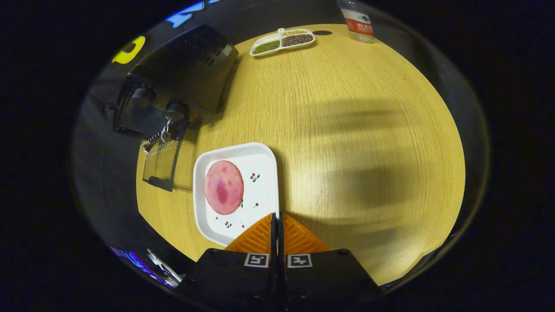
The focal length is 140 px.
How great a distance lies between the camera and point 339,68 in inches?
6.20

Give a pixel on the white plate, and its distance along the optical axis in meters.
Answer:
(265, 164), 0.173 meters

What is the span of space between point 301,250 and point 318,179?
0.087 meters

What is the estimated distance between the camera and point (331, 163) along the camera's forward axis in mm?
145

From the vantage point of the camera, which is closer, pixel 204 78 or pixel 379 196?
pixel 379 196

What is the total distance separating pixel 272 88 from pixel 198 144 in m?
0.183

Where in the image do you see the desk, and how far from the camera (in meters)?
(347, 130), 0.143 meters

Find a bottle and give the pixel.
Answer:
(356, 21)

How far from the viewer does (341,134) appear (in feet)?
0.476

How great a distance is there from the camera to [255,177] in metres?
0.176

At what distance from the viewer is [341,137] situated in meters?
0.144

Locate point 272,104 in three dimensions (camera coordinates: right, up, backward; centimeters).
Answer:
(-1.3, 9.5, -18.9)

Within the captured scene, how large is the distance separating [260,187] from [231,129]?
0.381ft

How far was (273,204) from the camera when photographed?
0.160 m

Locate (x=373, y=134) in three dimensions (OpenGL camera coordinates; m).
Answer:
(0.102, 0.035, -0.131)

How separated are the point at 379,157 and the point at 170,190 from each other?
312 millimetres

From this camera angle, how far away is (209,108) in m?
0.198

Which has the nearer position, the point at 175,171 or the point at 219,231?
the point at 219,231

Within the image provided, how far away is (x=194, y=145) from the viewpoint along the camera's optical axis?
0.253 metres

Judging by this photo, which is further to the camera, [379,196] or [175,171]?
[175,171]
